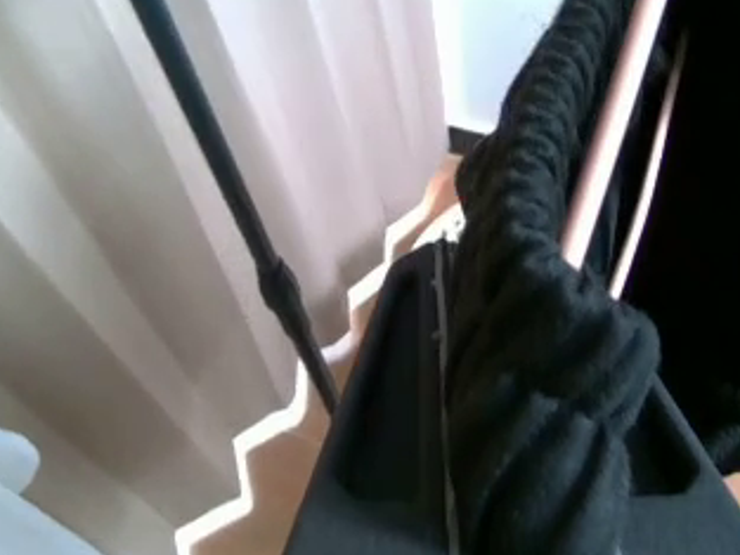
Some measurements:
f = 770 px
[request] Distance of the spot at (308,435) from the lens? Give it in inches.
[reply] 62.7 in.
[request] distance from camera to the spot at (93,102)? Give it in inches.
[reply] 36.7 in.
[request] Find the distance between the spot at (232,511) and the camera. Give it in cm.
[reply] 153.2 cm.
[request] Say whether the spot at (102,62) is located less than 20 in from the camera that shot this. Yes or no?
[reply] No.
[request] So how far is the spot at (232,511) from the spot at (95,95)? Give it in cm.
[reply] 91.1 cm.
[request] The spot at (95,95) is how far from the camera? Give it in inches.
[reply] 36.6 in.
